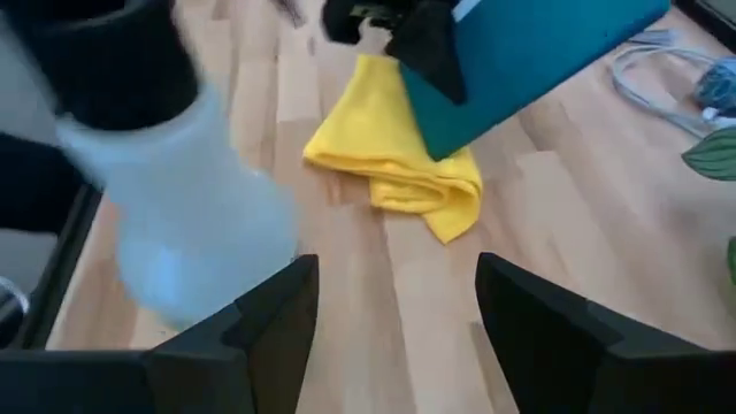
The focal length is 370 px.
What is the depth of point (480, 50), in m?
0.283
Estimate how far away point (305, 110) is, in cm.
38.6
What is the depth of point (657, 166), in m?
0.360
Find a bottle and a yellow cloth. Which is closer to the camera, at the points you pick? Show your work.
Bottle: pixel (208, 223), depth ≈ 12.2 cm
Yellow cloth: pixel (366, 143), depth ≈ 33.2 cm
Compare the depths: 12.2 < 33.2
Closer to the camera: bottle
